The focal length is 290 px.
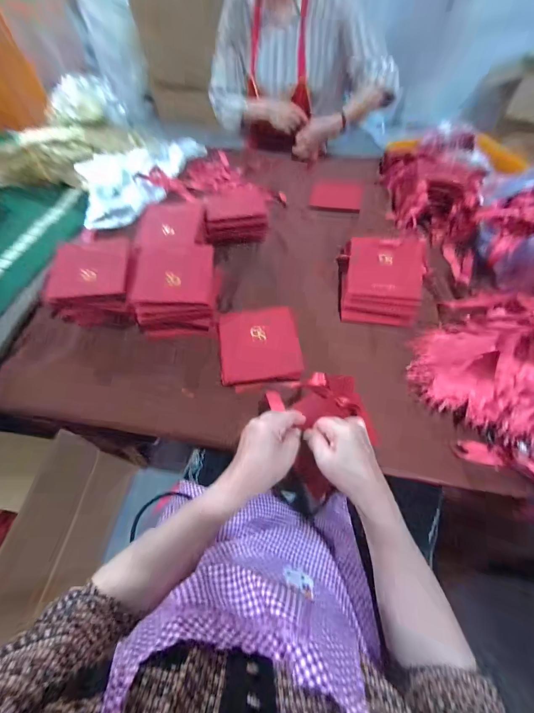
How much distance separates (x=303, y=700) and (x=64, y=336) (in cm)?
62.7

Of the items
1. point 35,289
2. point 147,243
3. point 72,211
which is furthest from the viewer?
point 72,211

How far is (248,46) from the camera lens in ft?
2.71

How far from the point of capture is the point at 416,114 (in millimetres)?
2058

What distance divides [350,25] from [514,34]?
189.0 centimetres

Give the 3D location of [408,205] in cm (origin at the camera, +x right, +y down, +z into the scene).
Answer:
(35.2, -37.5, 71.5)

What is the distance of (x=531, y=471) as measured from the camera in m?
0.42

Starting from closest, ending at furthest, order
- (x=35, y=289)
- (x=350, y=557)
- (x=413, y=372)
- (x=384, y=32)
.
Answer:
1. (x=350, y=557)
2. (x=413, y=372)
3. (x=35, y=289)
4. (x=384, y=32)

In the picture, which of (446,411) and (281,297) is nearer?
(446,411)

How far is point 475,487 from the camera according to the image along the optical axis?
0.47 m

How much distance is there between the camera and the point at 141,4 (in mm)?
1477

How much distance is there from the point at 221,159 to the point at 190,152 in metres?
0.10

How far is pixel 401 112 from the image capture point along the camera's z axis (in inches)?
82.11

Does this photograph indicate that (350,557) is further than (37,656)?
Yes

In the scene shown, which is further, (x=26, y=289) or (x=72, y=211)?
(x=72, y=211)

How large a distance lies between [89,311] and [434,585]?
0.67 meters

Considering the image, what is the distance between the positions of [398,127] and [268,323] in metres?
2.48

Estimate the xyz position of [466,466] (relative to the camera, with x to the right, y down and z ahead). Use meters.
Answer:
(0.325, 0.180, 0.470)

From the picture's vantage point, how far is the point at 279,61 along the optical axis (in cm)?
82.8

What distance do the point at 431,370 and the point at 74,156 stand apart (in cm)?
115.5

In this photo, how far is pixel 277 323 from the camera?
54.3 cm

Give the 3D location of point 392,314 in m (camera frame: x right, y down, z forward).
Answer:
(0.241, -0.081, 0.555)

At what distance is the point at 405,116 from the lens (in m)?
2.09
